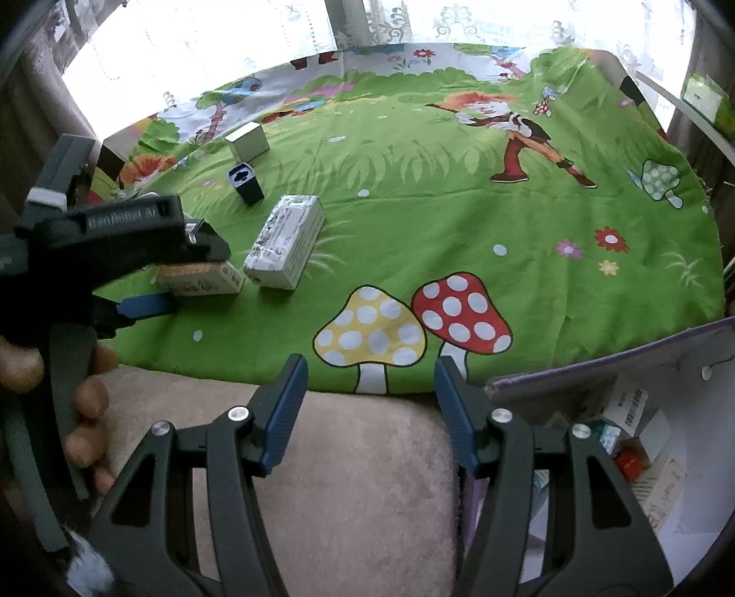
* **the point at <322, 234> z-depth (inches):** 8.4
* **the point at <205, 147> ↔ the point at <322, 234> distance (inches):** 13.8
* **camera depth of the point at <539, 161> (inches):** 8.9
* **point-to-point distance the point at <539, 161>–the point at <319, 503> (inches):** 12.3
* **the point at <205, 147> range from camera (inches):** 14.8
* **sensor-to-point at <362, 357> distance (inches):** 6.1
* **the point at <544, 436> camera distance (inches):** 2.4
